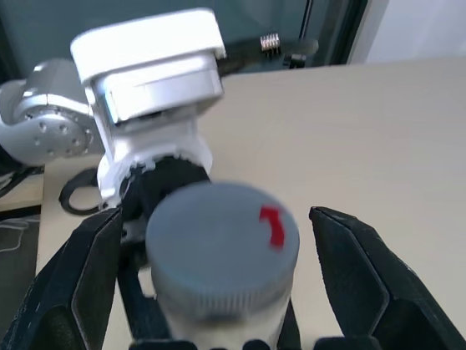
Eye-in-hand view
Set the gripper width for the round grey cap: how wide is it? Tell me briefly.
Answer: Best guess: 4.8 centimeters.
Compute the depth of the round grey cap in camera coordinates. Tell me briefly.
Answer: About 10.6 centimeters.
